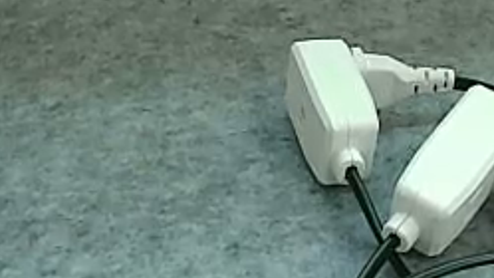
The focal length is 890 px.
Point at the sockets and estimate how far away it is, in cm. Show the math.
Position in the image: (459, 163)
Endpoints: (421, 145), (489, 194)
Size in the image = √((489 − 421)² + (194 − 145)²) = 84 px
True size ≈ 2.7 cm
Distance = focal length × true size / size in the image = 890 × 2.7 / 84 = 28.6 cm
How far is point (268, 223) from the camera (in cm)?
31.5
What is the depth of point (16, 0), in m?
0.459
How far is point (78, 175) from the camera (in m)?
0.343
